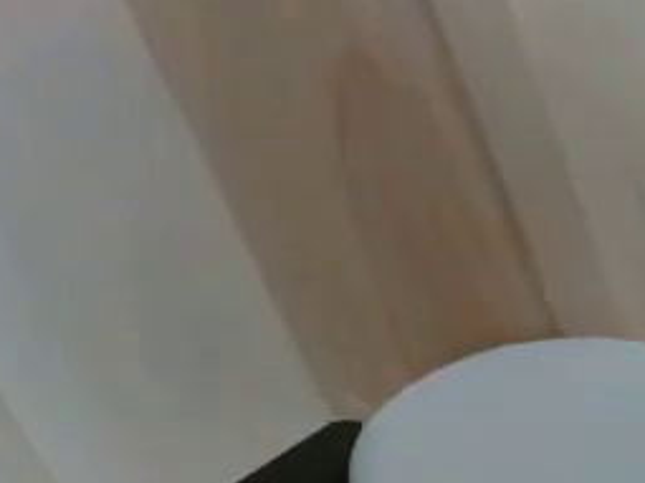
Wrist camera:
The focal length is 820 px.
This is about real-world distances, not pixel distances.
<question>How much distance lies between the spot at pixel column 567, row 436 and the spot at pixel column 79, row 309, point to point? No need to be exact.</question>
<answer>approximately 69 mm</answer>
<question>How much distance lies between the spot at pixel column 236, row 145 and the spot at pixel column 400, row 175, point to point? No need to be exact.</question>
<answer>approximately 21 mm</answer>
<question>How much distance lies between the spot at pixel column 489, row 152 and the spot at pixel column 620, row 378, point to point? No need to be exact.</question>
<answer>approximately 33 mm</answer>
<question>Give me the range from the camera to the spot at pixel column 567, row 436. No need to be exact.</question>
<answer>approximately 85 mm</answer>
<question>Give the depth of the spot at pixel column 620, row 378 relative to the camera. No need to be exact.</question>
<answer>approximately 91 mm</answer>
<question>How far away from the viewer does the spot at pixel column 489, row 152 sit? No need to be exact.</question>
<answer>approximately 103 mm</answer>
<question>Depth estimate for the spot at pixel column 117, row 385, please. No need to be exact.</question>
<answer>approximately 121 mm</answer>
